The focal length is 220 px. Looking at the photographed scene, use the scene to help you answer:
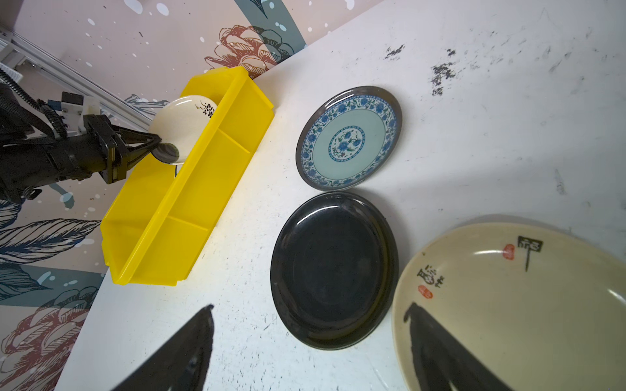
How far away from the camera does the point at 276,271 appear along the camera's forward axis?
0.27 meters

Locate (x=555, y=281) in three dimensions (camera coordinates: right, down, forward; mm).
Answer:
(171, 58, 153)

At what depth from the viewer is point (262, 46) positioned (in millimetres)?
510

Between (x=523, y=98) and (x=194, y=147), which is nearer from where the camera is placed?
(x=523, y=98)

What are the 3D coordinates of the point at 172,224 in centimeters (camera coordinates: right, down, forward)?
(-21.5, 4.6, 34.0)

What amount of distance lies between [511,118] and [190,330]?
289mm

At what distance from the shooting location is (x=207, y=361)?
0.09 metres

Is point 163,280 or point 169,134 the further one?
point 169,134

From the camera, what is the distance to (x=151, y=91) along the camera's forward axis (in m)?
0.66

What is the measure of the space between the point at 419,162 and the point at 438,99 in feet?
0.26

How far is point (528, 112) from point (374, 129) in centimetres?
14.5

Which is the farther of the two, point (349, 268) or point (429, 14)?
point (429, 14)

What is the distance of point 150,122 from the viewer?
0.77 metres

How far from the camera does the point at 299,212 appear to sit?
283 millimetres

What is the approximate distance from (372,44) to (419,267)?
334 mm

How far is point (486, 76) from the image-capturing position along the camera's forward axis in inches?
9.29

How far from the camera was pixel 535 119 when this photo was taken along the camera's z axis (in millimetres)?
197
